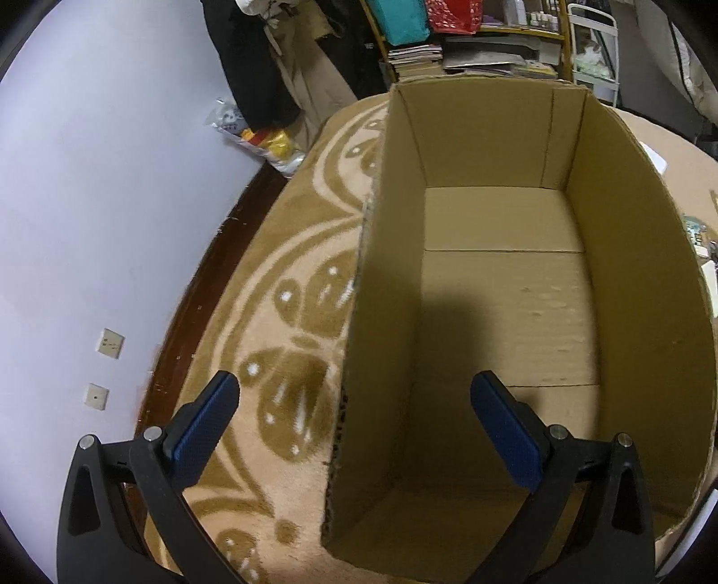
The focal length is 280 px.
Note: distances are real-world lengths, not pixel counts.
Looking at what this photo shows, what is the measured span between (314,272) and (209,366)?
153 mm

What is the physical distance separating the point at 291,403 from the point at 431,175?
22.6 cm

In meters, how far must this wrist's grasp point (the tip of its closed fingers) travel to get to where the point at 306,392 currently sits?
0.101

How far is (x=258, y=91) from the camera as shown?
0.699 m

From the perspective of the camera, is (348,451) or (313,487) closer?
(348,451)

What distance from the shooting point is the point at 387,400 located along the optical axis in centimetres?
11.9

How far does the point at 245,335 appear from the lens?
261mm

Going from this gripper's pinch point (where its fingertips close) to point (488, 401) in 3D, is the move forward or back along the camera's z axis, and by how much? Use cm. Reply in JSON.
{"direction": "back", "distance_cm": 4.1}

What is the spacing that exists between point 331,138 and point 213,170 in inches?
29.82

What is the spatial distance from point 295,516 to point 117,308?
910 mm

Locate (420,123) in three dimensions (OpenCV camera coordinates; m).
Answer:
(0.048, -0.124, 0.171)

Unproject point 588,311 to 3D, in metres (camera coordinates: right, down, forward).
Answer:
(0.165, 0.013, 0.144)

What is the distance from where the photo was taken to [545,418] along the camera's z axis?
12.9 centimetres

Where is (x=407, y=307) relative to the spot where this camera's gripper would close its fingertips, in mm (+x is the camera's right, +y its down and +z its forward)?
(30, -27, 25)

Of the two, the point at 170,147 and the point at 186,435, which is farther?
the point at 170,147

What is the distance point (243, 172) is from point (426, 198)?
3.472 ft

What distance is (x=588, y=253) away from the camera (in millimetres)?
154

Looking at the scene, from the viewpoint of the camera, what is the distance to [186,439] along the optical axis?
0.061 metres

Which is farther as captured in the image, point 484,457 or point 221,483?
point 221,483

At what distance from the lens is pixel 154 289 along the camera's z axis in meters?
0.796

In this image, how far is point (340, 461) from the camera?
0.231 feet

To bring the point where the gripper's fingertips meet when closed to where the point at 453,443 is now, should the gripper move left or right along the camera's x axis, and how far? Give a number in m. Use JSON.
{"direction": "right", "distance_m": 0.061}

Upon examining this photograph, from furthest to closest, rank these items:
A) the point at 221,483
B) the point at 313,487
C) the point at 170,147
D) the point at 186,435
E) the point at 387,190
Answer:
the point at 170,147 → the point at 221,483 → the point at 313,487 → the point at 387,190 → the point at 186,435

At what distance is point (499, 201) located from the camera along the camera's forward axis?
0.668ft

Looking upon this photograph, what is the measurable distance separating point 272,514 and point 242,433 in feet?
0.260

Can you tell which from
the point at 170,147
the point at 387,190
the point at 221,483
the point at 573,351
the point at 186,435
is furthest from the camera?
the point at 170,147

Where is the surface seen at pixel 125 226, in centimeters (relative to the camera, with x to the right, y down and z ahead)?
(-74.3, -21.7, 64.8)
